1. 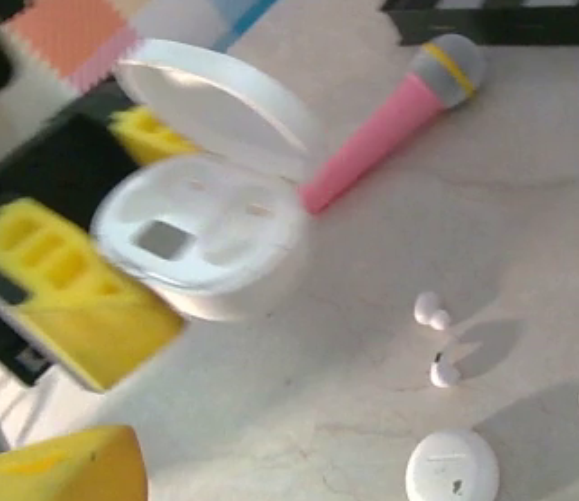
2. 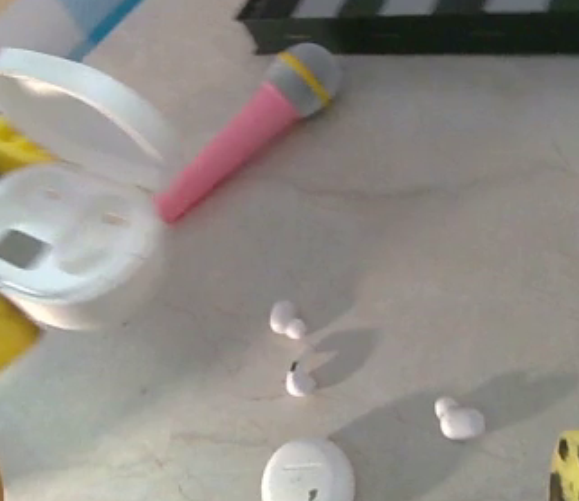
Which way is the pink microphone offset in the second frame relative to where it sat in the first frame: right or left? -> left
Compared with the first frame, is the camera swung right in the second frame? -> yes
